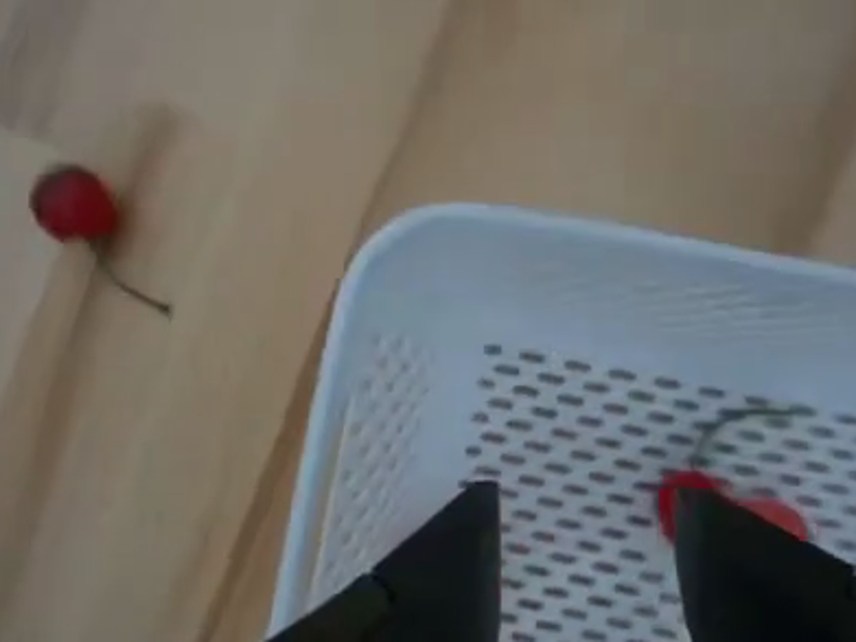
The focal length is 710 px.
Input: In the camera's picture, would you move the gripper up or down to point at the small red cherry at [73, 204]? Reply in plain English.
Output: Camera frame says up.
Input: Would the gripper still be short of the small red cherry at [73, 204] after advancing 0.3 m in the direction it points? (yes/no)
Output: no
Input: If I wanted my jaws lined up with the small red cherry at [73, 204], how far would I slide sideways? [meters] Reply in plain English.
Output: My estimate is 0.153 m to the left.
